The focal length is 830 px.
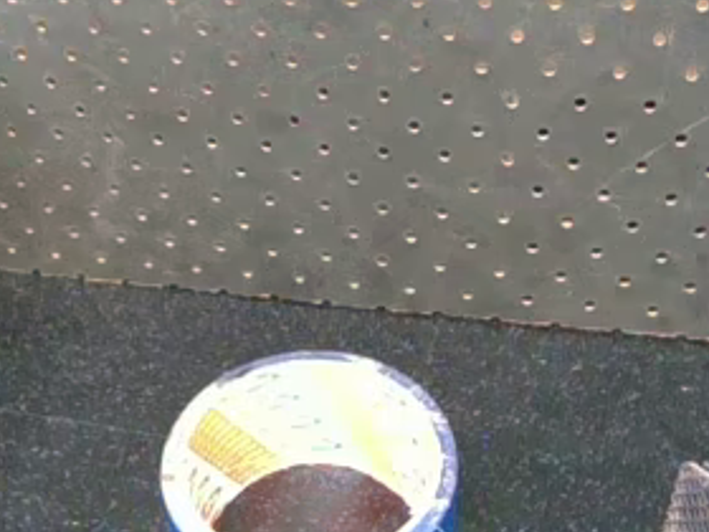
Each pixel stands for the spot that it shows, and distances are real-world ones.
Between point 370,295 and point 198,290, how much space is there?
0.285ft

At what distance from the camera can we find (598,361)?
0.364 meters

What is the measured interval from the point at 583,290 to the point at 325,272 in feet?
0.379

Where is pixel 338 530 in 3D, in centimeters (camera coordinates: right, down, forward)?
(-0.6, 9.1, 28.9)

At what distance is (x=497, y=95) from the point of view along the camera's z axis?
0.338 metres

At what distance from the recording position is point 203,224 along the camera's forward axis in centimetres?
39.3

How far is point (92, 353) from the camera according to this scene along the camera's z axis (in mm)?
372

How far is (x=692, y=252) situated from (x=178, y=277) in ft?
0.767

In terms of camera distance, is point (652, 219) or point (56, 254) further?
point (56, 254)

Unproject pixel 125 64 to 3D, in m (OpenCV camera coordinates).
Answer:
(-0.103, -0.091, 0.362)

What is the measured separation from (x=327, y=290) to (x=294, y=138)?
0.076m

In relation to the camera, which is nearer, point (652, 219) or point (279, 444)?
point (279, 444)

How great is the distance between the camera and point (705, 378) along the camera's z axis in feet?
1.164

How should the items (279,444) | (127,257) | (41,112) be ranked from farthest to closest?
(127,257) > (41,112) > (279,444)

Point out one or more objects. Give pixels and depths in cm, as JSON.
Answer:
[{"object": "blue tape roll", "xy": [312, 507], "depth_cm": 29.7}]

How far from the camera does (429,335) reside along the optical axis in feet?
1.248

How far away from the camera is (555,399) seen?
13.59 inches

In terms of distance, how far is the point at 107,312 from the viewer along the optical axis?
1.305 feet
